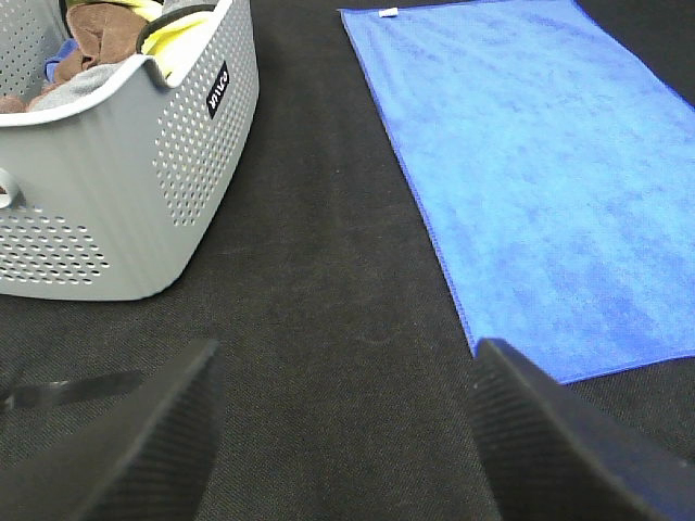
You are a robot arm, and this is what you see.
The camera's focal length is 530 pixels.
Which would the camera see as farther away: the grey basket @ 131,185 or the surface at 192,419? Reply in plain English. Depth comparison of the grey basket @ 131,185 and the surface at 192,419: the farther is the grey basket @ 131,185.
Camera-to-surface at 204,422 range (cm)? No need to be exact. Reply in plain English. The depth of the surface at 204,422 is 11 cm.
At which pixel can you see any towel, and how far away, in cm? 532,175, 52 cm
